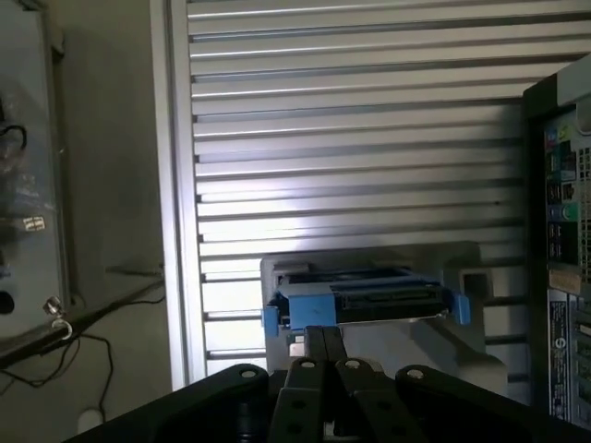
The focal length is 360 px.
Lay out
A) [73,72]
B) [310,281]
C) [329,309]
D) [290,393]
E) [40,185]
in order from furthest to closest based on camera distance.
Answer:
1. [73,72]
2. [40,185]
3. [310,281]
4. [329,309]
5. [290,393]

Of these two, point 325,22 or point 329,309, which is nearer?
point 329,309

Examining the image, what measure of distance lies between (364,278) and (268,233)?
0.423ft

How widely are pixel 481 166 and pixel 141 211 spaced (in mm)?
1094

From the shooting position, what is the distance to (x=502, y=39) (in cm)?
35.3

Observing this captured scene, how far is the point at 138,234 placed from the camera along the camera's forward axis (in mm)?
1206

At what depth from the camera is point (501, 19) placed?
0.353m

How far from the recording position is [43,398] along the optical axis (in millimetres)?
1233

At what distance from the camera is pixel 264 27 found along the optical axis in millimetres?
361

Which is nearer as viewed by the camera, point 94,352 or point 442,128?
point 442,128

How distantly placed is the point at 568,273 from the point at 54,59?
4.906ft

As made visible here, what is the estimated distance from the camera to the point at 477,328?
0.357 meters

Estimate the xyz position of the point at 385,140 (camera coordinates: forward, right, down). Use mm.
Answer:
(359, 89, -84)

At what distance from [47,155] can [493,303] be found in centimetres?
120.3

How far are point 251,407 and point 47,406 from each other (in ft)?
4.990

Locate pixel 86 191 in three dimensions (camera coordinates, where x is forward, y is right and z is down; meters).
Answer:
(1.209, -0.699, -0.115)

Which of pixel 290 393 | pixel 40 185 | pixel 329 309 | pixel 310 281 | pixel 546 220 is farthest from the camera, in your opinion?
pixel 40 185

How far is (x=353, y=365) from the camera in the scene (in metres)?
0.111

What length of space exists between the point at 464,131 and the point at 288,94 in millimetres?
178

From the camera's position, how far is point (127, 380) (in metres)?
1.220

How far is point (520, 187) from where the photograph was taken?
1.174ft

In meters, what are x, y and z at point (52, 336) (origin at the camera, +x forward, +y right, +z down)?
(0.419, -0.283, 0.129)

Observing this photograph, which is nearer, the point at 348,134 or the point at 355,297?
the point at 355,297
